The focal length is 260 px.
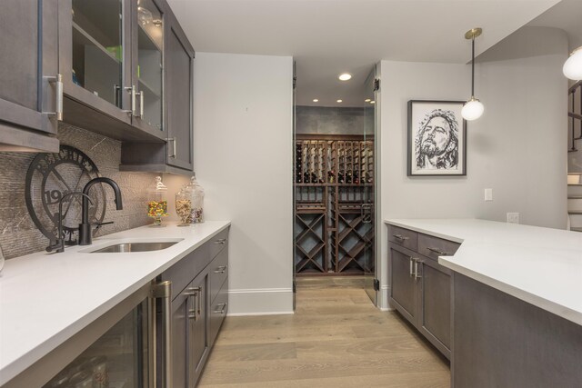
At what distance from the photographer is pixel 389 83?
251 centimetres

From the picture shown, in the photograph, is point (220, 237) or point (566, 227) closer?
point (220, 237)

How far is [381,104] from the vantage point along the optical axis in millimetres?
2502

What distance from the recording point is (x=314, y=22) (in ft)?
6.25

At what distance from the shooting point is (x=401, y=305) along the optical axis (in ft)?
7.28

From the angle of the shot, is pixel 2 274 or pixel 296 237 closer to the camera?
pixel 2 274

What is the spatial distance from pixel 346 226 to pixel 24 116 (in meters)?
3.47

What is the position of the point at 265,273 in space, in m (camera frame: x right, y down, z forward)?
(-0.23, 0.74, 2.43)

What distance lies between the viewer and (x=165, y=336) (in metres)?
0.93

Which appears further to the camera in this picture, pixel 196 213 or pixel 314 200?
pixel 314 200

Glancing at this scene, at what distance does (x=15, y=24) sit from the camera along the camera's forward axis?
70cm

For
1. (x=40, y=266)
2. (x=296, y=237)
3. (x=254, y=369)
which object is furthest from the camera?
(x=296, y=237)

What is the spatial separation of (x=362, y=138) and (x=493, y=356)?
3.27m

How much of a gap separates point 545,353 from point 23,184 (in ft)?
6.03

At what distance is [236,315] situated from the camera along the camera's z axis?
7.77 feet

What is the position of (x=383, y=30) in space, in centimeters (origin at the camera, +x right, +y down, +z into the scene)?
(71, -126, 201)

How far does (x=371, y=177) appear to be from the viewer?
9.08 ft

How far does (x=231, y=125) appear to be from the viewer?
2.41 meters

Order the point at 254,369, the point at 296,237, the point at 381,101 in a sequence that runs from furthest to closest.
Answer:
the point at 296,237 → the point at 381,101 → the point at 254,369

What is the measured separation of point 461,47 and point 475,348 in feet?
7.89

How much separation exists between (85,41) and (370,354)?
230 cm

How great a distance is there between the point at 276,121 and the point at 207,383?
6.66ft

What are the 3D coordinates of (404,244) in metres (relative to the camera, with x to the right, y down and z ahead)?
(0.94, 0.42, 2.17)
